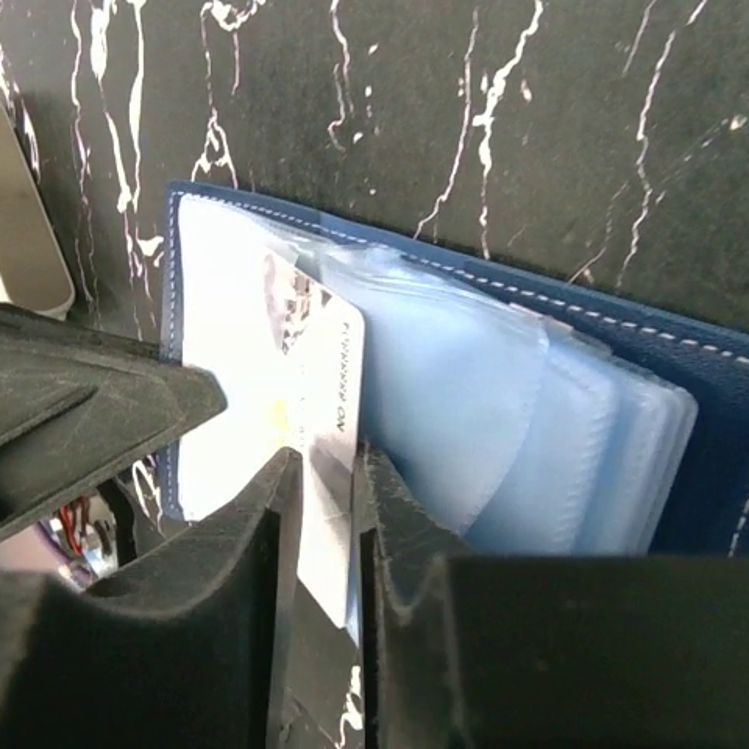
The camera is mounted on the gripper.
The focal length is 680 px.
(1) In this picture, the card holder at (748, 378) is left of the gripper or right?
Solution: right
